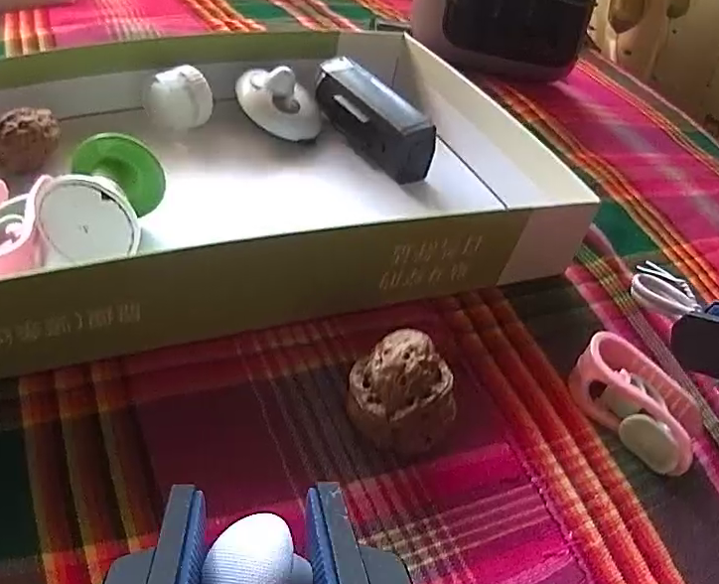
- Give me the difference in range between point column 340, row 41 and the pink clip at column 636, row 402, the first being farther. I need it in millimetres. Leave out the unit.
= 110
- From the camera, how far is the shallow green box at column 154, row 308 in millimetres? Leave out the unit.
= 150
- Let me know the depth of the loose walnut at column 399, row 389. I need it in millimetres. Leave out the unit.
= 142
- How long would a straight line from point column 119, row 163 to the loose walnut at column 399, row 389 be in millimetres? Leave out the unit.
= 113
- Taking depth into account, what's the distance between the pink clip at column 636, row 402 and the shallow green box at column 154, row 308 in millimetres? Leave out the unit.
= 141
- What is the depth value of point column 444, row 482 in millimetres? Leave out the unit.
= 154
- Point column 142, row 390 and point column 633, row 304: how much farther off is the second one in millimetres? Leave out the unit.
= 77
